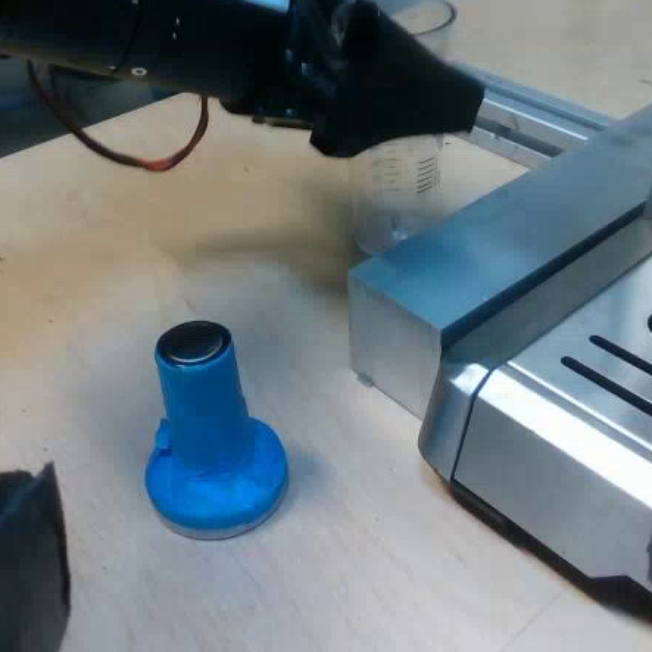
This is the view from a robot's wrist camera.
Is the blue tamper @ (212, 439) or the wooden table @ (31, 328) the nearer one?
blue tamper
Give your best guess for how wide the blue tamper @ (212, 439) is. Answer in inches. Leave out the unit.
1.6
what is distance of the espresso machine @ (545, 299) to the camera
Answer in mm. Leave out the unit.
325
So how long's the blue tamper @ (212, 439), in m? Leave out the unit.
0.075
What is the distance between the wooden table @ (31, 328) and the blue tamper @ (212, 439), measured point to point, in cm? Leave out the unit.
14.9
